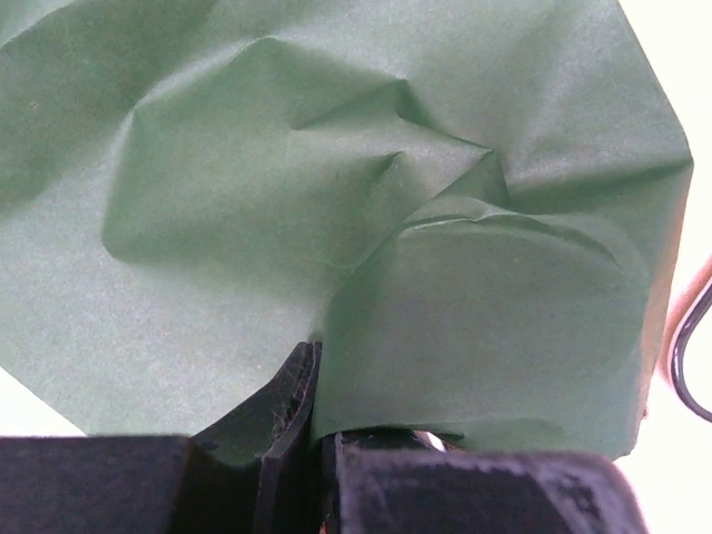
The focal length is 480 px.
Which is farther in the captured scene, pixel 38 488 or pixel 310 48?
pixel 310 48

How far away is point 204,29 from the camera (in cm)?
23.0

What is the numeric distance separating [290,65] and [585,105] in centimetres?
14.1

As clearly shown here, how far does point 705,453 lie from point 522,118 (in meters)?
0.23

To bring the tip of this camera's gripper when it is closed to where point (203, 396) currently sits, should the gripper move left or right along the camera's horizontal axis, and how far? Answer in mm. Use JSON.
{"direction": "left", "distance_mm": 79}

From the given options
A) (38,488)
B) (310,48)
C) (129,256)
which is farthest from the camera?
(129,256)

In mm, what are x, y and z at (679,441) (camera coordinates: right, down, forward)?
(193, 104, 284)

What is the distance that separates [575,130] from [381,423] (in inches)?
7.76

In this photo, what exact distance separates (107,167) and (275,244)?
0.323 ft

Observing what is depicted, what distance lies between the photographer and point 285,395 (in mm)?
98

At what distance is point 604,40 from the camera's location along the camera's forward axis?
0.740ft

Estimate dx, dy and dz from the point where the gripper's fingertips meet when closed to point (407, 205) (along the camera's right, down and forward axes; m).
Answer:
(0.034, -0.055, 0.084)

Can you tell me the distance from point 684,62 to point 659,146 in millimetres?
40

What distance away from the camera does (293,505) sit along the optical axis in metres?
0.08

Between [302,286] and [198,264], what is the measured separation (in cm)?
5.7

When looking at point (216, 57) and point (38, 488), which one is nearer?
point (38, 488)

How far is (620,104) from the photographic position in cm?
23.2

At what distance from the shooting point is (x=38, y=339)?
0.895 ft

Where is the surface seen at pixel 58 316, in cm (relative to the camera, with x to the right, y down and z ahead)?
(-17.0, 2.8, 26.8)

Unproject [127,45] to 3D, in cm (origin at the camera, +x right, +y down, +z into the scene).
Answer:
(-11.3, -10.9, 23.4)

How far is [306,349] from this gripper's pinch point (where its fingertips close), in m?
0.01

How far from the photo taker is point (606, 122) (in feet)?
0.76

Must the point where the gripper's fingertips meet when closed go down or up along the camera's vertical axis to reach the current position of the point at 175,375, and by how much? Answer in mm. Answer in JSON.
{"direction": "down", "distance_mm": 37}

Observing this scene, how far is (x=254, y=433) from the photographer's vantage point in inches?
3.09

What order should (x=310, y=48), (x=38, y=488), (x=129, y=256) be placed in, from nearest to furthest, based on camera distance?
(x=38, y=488) < (x=310, y=48) < (x=129, y=256)

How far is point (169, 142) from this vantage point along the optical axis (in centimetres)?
24.0

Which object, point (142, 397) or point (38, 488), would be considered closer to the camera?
point (38, 488)
